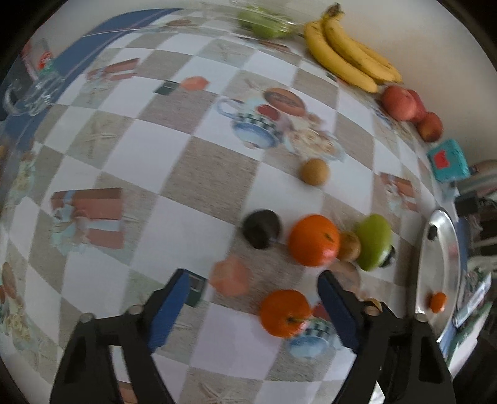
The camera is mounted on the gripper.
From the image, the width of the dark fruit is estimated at 3 cm.
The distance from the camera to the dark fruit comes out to 13 cm.
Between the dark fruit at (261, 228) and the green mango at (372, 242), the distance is 10 cm.
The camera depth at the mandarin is 11 cm.
